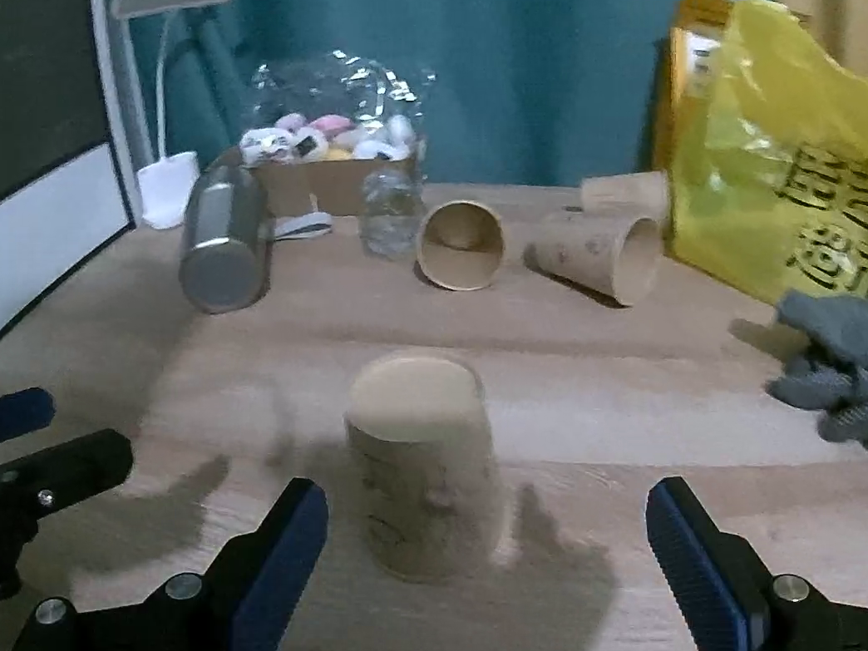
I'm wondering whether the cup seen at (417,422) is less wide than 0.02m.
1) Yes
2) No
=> 2
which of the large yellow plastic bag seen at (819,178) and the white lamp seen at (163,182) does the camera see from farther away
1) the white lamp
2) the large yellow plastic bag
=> 1
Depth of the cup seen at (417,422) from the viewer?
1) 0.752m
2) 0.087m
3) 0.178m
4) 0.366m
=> 3
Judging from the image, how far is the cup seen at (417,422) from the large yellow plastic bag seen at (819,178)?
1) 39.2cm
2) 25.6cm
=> 1
